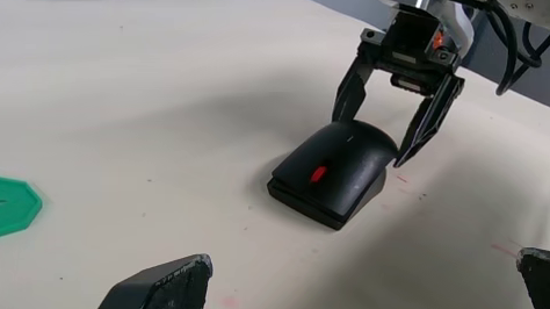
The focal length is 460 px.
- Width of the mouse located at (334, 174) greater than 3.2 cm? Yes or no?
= Yes
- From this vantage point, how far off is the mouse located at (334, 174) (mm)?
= 296
